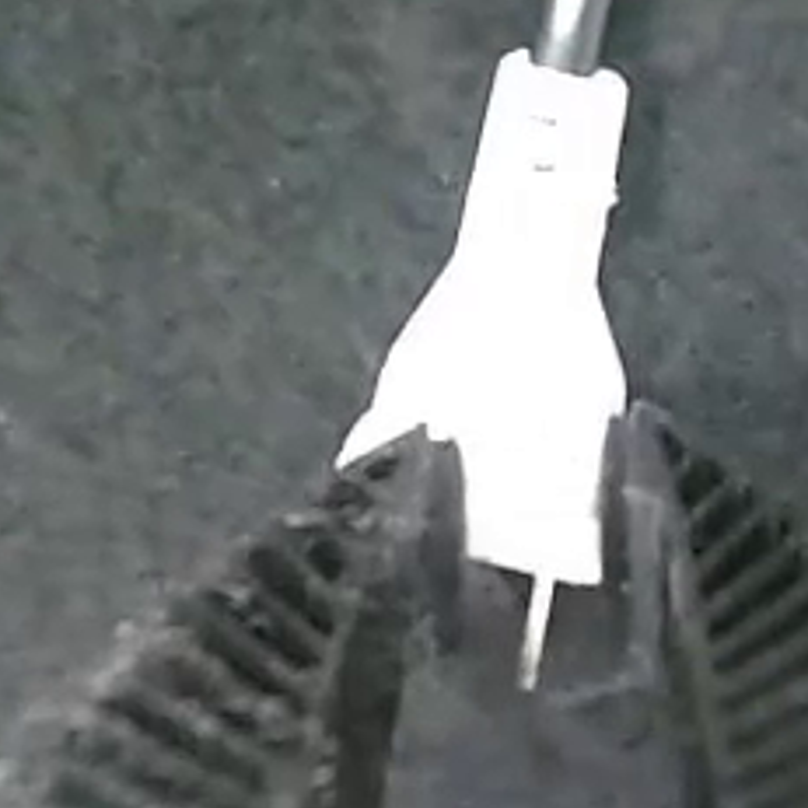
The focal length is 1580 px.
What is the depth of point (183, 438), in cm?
12.9
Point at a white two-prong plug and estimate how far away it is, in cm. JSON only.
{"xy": [498, 369], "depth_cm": 12.0}
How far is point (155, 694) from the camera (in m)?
0.10
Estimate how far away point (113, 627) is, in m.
0.14
